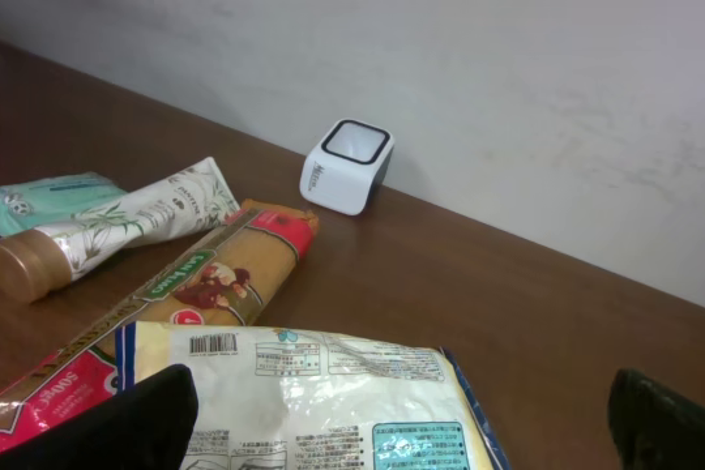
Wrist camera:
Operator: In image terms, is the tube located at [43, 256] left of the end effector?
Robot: Yes
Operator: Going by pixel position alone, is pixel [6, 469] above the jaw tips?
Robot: No
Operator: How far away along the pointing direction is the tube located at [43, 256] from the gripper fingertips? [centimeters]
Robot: 18.8 centimeters
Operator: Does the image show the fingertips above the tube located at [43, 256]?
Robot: No
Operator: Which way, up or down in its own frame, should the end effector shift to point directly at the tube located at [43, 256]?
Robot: Down
